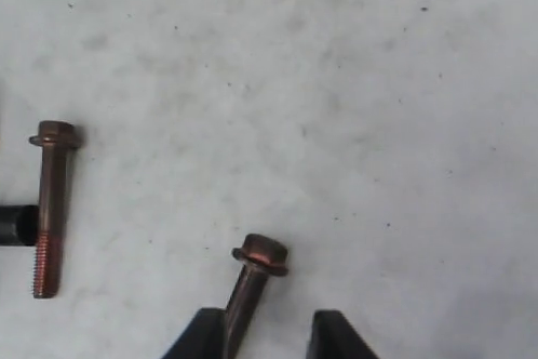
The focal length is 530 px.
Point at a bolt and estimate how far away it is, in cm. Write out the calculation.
Position in the image: (57, 138)
Edge pixels: (54, 121), (54, 295)
Apparent size = 295 - 121 = 174 px
Real size ≈ 7.2 cm
Depth = focal length · real size / apparent size = 530 · 7.2 / 174 = 21.9 cm
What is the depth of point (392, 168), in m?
0.180
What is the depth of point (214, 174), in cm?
20.6
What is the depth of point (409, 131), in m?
0.180
